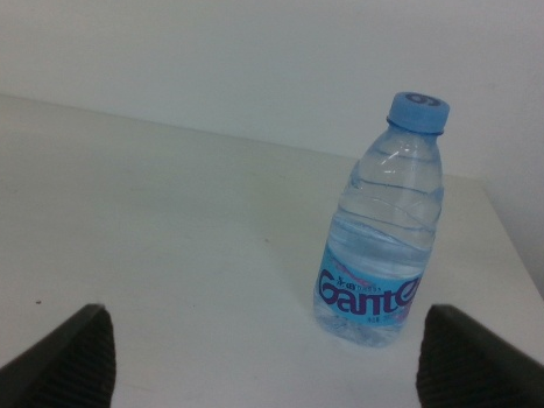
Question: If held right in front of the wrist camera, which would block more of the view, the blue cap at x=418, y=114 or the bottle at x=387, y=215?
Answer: the bottle

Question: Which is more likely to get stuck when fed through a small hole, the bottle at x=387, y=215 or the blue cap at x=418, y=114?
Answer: the bottle

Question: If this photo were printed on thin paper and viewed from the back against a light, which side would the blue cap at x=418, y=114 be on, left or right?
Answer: left

